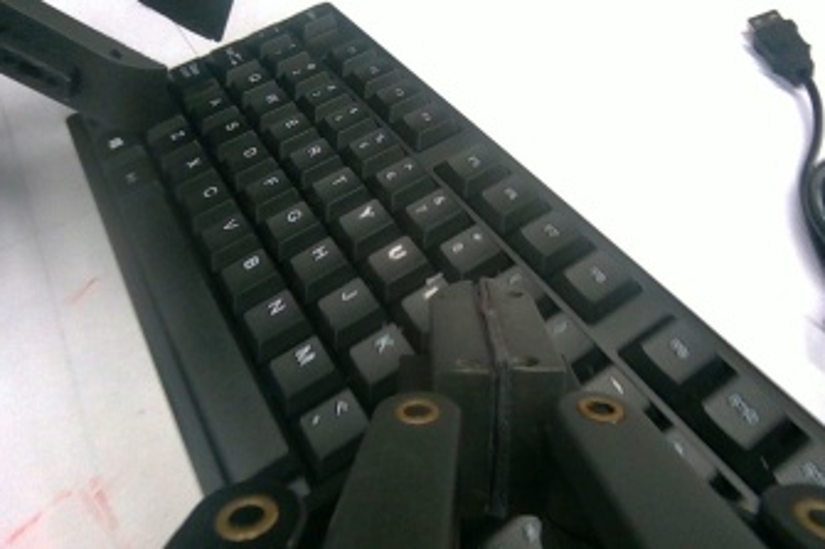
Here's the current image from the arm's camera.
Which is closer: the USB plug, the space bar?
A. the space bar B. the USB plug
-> A
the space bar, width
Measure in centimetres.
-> 1.6 cm
